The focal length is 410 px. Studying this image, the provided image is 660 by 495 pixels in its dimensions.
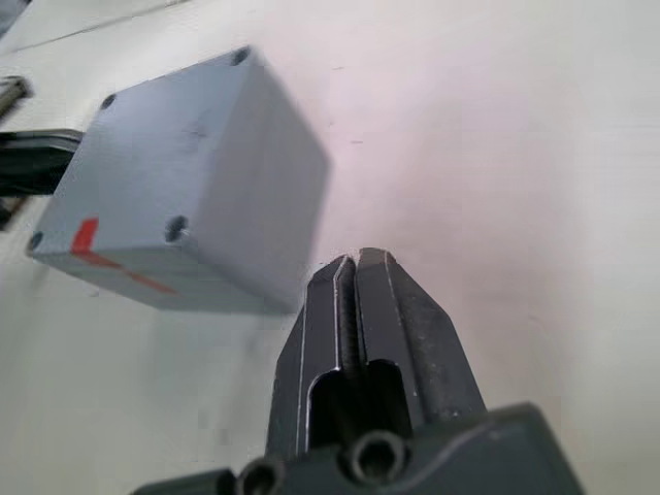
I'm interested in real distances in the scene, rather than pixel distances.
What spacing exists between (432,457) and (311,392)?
2.1cm

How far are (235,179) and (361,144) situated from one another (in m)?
0.063

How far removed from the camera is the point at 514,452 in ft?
0.157

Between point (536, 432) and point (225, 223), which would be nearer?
point (536, 432)

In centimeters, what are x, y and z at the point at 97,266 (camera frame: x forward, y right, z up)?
(13.0, -7.6, -0.7)

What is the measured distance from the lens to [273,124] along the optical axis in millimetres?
136

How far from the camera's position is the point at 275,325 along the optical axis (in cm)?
14.1

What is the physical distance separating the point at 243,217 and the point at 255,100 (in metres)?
0.039

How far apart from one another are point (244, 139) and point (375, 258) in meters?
0.063

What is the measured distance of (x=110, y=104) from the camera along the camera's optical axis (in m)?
0.159

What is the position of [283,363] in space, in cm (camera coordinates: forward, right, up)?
(7.2, -0.9, -2.1)

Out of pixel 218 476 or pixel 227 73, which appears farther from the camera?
pixel 227 73

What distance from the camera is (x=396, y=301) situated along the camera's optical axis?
7.1 centimetres

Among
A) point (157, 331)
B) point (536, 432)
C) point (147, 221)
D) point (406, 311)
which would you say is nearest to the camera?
point (536, 432)

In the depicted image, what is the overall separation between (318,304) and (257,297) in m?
0.057

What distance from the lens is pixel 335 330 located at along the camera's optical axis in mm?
71

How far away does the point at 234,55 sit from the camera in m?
0.134

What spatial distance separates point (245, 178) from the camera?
0.123 meters

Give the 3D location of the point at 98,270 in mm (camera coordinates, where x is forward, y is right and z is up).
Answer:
(133, -77, -9)

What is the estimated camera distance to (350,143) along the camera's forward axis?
0.166m

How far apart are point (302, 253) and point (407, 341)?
8.4 cm

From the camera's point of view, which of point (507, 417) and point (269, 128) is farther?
point (269, 128)

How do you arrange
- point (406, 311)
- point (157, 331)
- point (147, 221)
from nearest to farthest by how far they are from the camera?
point (406, 311), point (147, 221), point (157, 331)
